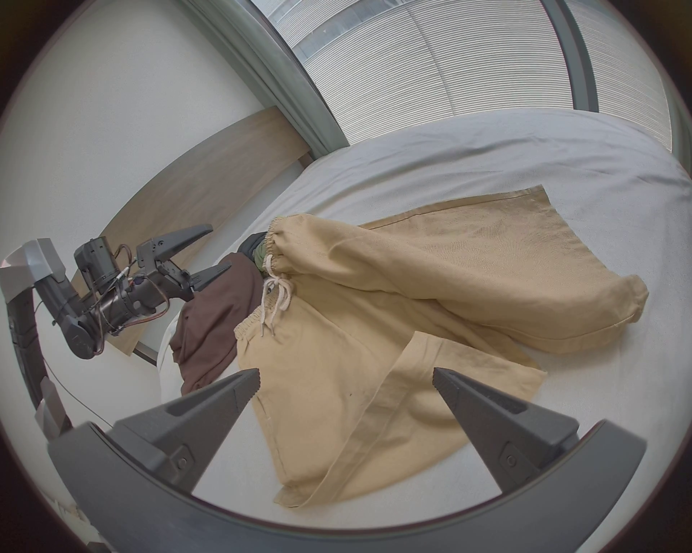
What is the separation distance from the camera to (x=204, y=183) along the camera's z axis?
68.5cm

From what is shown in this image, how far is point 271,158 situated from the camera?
92.2 centimetres

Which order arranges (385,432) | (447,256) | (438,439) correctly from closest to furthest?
(438,439), (385,432), (447,256)

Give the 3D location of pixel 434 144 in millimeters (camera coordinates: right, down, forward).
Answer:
(261, -387, 446)

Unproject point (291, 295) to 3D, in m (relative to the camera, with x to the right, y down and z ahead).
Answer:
(-0.082, 0.028, 0.275)

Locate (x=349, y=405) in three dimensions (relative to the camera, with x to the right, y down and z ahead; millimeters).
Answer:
(3, 121, 155)

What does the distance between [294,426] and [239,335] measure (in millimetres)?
198

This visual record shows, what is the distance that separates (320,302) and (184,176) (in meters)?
0.917

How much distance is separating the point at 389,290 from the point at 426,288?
1.67 inches

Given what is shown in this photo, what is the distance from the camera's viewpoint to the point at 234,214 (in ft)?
2.683

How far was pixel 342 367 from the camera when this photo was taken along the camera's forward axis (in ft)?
0.607

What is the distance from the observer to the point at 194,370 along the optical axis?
0.285m

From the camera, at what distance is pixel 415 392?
128 millimetres

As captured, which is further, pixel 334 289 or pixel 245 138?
pixel 245 138

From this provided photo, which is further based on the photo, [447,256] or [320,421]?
[447,256]

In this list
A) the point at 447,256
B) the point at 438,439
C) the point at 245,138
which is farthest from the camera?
the point at 245,138

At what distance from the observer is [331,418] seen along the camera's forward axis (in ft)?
0.501

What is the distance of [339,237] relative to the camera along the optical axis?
20.9 centimetres

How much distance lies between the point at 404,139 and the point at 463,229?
626mm

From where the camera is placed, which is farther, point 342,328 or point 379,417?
point 342,328

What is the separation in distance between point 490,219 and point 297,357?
1.013ft

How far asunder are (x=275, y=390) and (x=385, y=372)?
0.454ft

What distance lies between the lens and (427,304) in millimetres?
161
